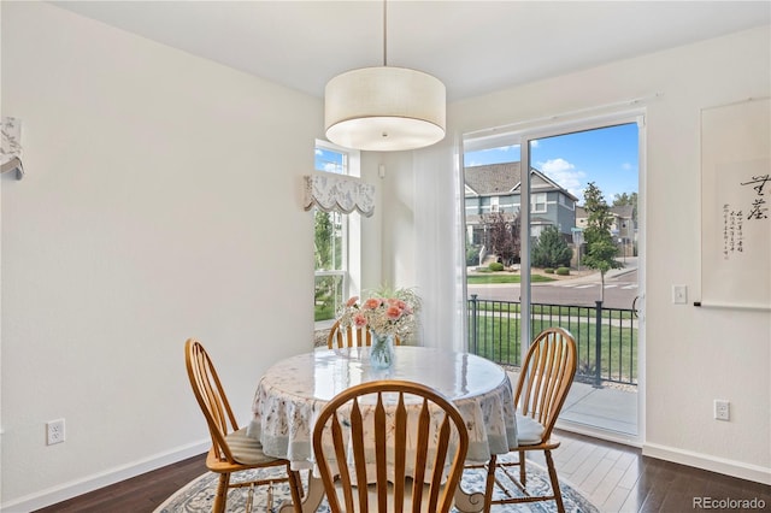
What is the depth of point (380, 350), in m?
2.205
